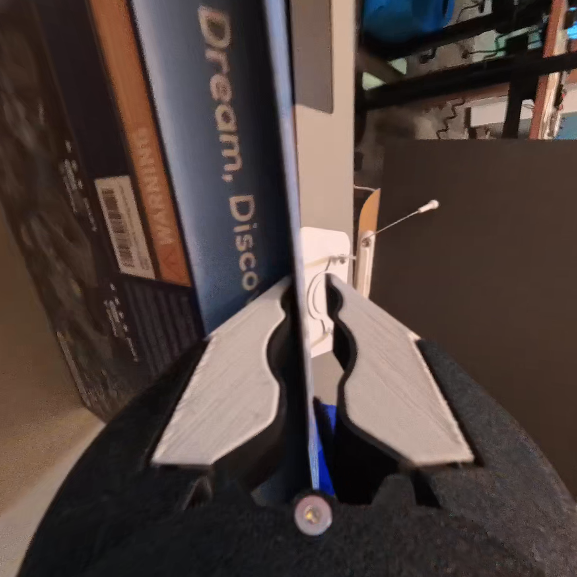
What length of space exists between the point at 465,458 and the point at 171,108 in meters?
0.122

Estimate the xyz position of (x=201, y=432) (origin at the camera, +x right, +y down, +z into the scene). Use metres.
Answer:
(-0.018, 0.031, 0.069)

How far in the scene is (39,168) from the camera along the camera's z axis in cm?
18.3

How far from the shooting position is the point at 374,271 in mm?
405

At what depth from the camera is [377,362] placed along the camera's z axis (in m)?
0.084

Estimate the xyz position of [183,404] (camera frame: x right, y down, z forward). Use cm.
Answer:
(-2.4, 2.7, 7.6)

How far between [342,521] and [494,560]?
0.87 inches

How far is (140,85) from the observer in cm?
10.5

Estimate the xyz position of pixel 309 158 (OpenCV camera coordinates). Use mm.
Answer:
(35, -194, 500)

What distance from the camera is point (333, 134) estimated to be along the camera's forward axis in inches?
21.06

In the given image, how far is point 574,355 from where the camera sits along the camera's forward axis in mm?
335

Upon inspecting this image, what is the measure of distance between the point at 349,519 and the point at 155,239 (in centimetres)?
11.2

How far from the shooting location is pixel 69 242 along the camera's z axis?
188 mm

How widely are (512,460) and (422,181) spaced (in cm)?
37.7

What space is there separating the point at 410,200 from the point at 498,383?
25.0 centimetres

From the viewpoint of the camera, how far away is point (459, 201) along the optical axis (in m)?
0.365

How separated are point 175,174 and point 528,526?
12.4 centimetres

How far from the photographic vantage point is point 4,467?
27.0 centimetres
